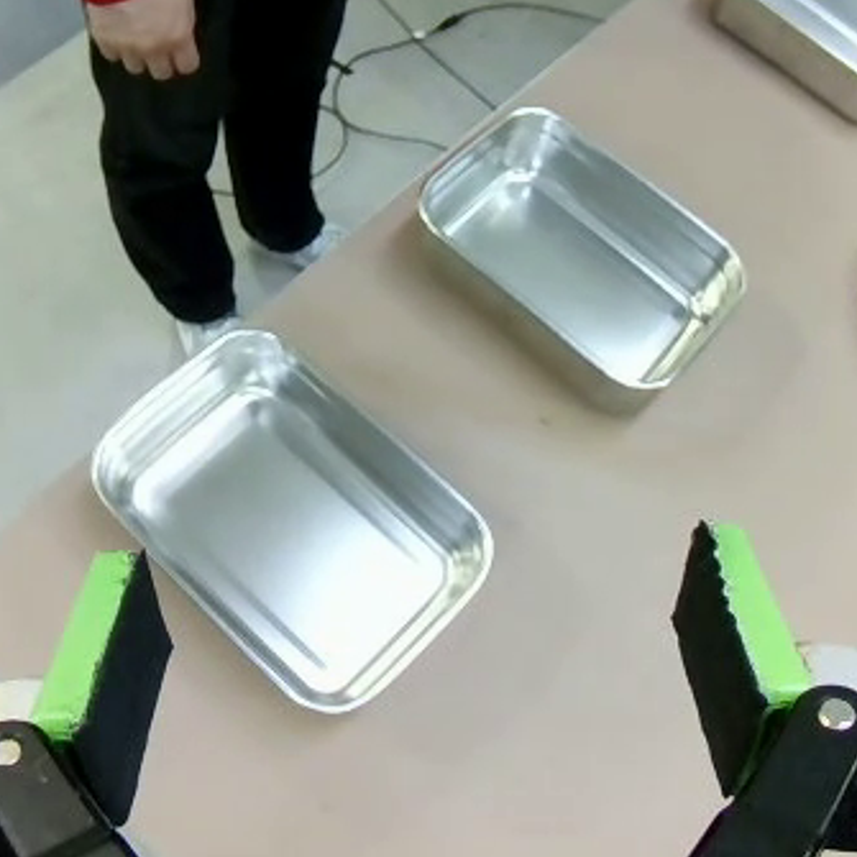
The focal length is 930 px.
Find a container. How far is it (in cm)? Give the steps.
Position in the image: (581, 254)
Edge pixels: (463, 148), (694, 354)
Span in the image = √((694 − 463)² + (354 − 148)²) = 310 px
Actual span ≈ 19.0 cm
Distance = focal length × actual span / span in the image = 930 × 19.0 / 310 = 57.0 cm
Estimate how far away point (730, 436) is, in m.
0.534
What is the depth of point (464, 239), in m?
0.588
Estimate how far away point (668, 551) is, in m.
0.496
